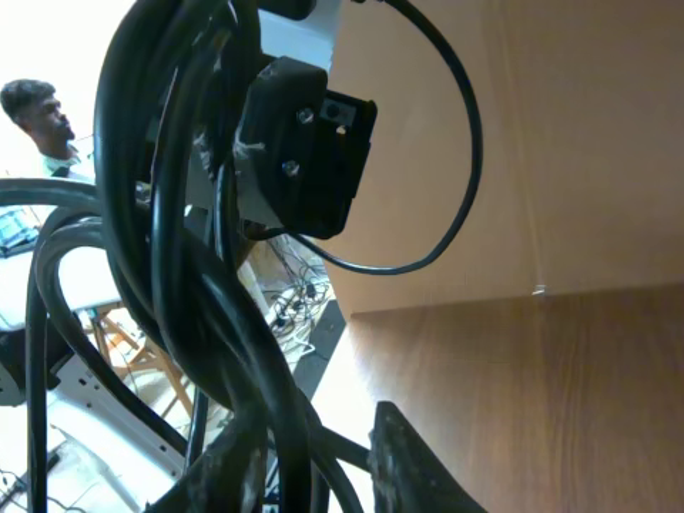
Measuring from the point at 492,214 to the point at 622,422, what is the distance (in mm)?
363

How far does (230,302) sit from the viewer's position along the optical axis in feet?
0.314

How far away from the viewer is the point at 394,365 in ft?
2.677

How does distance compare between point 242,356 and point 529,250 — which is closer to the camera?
point 242,356

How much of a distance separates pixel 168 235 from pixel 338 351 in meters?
0.832

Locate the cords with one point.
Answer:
[178, 257]

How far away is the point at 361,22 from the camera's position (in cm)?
70.2

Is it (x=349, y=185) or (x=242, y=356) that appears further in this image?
(x=349, y=185)

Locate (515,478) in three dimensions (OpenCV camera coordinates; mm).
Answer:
(211, 270, 570)

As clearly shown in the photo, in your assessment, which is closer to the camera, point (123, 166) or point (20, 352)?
point (123, 166)

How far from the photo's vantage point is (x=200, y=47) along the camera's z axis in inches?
3.96

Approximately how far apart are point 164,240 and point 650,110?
759 mm

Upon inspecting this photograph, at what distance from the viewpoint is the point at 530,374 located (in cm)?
70.6

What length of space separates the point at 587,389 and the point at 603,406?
1.37 inches

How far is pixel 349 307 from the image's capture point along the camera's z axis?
3.272 ft

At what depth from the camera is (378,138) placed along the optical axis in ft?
2.589

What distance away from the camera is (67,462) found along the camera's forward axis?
2205 mm

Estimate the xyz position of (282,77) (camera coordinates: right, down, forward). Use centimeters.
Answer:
(-2.2, -6.6, 16.9)
